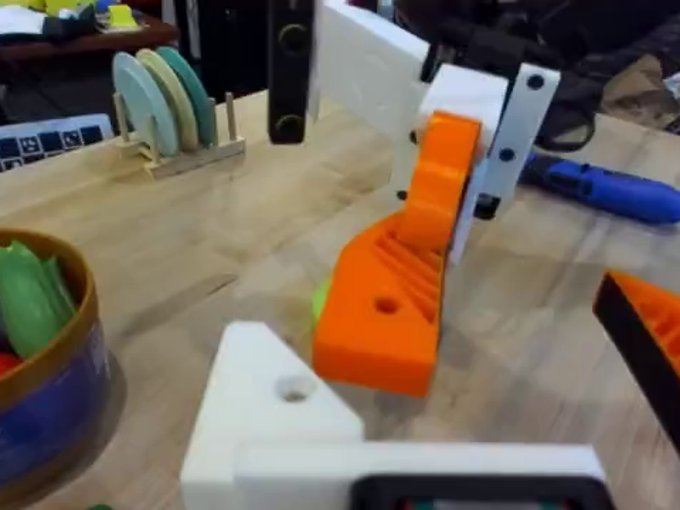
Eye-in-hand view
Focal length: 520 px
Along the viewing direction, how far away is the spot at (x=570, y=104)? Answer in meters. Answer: Depth: 0.752 m.
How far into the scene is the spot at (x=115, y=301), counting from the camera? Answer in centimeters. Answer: Estimated at 41.9 cm.
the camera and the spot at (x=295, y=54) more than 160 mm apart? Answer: yep
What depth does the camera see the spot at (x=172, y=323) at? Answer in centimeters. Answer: Its depth is about 40.2 cm.
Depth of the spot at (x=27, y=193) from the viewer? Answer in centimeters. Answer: The camera is 54.0 cm from the spot at (x=27, y=193).
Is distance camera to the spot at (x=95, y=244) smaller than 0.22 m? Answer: nope
